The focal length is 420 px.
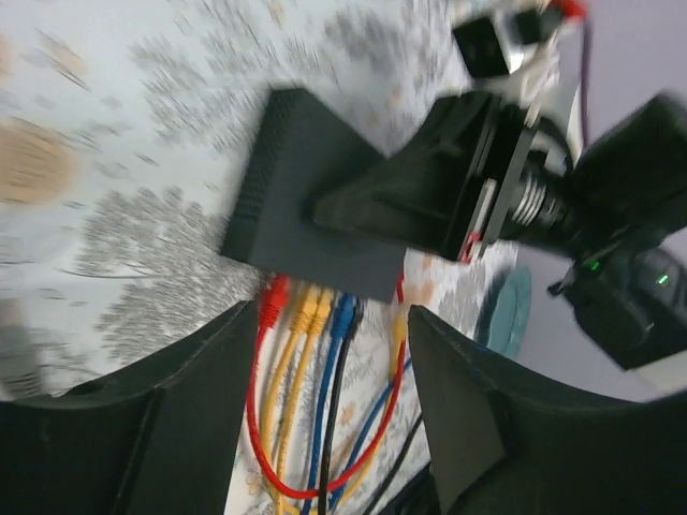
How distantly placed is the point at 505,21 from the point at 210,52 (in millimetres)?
165

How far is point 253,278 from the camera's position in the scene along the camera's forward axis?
0.251 m

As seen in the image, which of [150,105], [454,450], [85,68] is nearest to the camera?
[454,450]

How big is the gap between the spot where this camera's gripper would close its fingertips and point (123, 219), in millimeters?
105

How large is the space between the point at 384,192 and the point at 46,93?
0.162 meters

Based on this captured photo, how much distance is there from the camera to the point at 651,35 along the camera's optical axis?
1.955ft

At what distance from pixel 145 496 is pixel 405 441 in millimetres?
455

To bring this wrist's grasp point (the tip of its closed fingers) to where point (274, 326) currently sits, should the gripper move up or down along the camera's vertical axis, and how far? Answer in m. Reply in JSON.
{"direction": "down", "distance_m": 0.024}

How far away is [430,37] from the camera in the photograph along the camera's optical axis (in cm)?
35.8

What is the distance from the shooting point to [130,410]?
5.8cm

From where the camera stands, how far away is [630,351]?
0.906 feet

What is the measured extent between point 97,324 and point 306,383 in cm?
16.5

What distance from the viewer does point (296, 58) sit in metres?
0.245

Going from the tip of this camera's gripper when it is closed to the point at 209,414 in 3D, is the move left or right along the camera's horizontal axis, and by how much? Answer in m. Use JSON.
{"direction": "left", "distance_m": 0.027}

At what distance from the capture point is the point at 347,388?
1.173ft

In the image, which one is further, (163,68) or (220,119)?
(220,119)

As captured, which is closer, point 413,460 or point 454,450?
point 454,450

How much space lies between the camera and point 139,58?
17.7 cm

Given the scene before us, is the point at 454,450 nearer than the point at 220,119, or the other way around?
the point at 454,450

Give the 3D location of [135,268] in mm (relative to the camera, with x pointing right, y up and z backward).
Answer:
(-92, -3, -193)

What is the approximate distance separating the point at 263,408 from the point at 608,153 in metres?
0.265

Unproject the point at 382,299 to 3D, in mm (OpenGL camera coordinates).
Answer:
(37, -30, -325)

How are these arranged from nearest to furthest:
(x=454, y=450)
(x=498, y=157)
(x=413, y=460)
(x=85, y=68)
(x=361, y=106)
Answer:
(x=454, y=450) < (x=85, y=68) < (x=498, y=157) < (x=361, y=106) < (x=413, y=460)

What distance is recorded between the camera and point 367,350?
1.221 feet

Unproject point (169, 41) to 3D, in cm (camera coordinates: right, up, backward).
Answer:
(-7.4, 9.8, -18.5)

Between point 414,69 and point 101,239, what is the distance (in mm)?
281

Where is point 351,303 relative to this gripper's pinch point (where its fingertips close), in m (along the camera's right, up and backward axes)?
(0.013, -0.012, -0.158)
